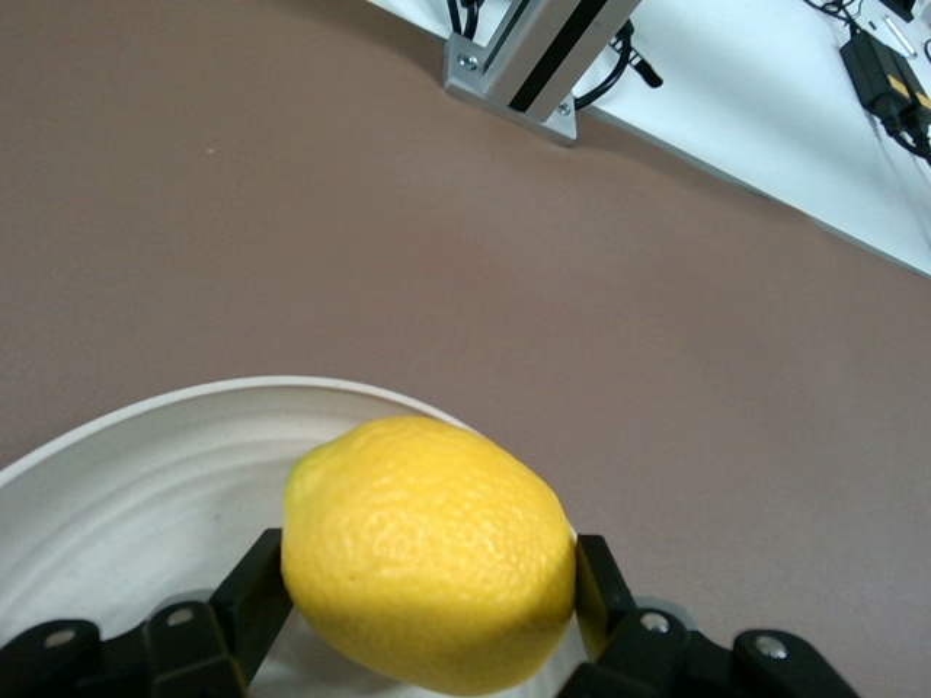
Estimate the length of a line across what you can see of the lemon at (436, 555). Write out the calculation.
Real span: about 7.0 cm
Edge pixels: (284, 505), (572, 601)
Span in pixels = sqrt((572 - 284)^2 + (601 - 505)^2) = 304 px
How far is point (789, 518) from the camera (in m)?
0.278
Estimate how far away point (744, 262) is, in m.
0.357
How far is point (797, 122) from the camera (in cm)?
50.6
